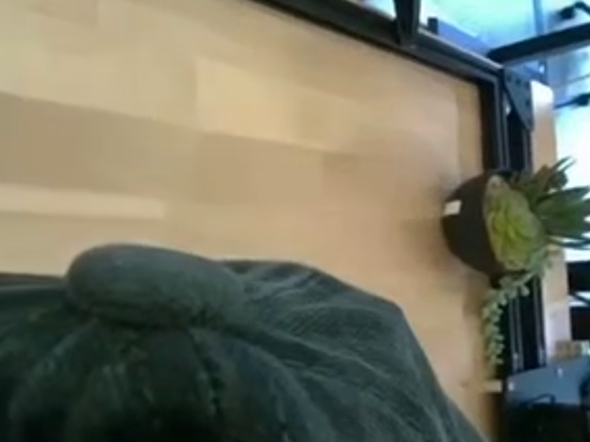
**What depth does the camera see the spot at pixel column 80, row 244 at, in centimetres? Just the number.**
39.9

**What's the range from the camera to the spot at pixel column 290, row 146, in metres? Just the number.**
0.512

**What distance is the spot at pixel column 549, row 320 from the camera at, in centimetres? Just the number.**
73.8

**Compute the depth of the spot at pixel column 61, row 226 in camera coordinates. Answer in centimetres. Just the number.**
39.3

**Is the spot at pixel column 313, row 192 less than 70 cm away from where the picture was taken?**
Yes.

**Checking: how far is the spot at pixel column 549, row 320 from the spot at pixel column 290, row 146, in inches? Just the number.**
16.0

